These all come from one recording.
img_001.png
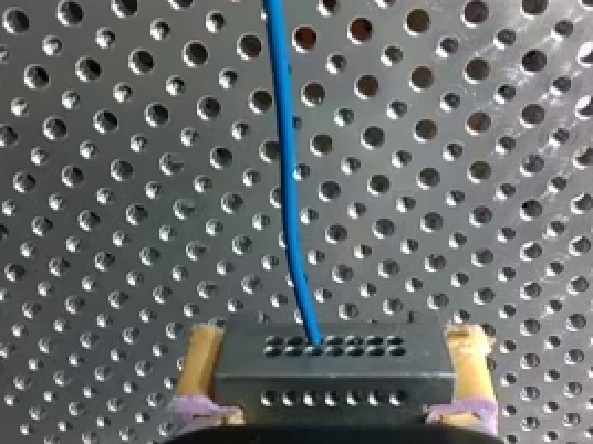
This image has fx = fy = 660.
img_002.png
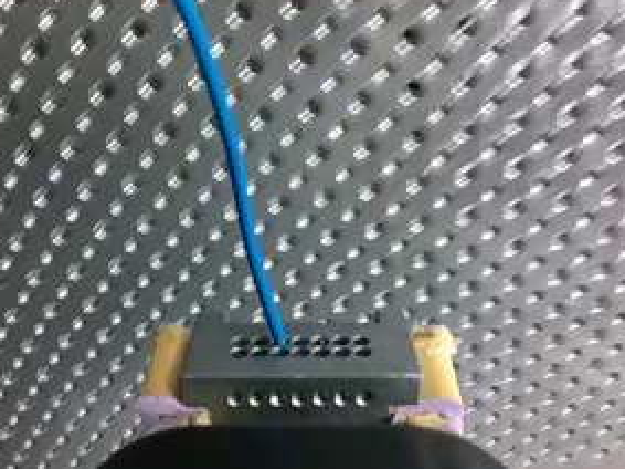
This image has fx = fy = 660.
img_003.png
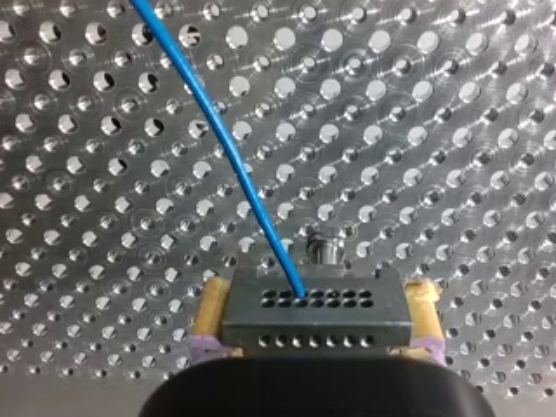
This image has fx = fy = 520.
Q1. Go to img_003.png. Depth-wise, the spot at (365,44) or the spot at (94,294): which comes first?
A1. the spot at (365,44)

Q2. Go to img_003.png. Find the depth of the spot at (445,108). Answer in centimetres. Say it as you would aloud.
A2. twenty-three centimetres

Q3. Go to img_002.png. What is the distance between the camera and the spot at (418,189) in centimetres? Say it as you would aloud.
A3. twenty-nine centimetres

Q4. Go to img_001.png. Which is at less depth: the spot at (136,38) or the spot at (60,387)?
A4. the spot at (136,38)

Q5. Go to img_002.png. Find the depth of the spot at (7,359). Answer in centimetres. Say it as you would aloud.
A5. thirty-four centimetres

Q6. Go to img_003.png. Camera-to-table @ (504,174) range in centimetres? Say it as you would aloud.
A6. twenty-four centimetres

